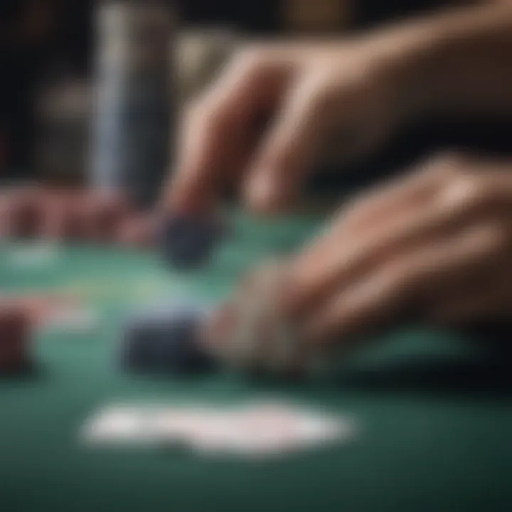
From the camera, how far is the blue poker chip at [164, 341]? -> 73.2 centimetres
How much jaw opening does the blue poker chip at [164, 341] require? -> 3.7 centimetres
Can you measure the pile of chips at [260, 328] to the blue poker chip at [164, 341]? -> 4.7 centimetres
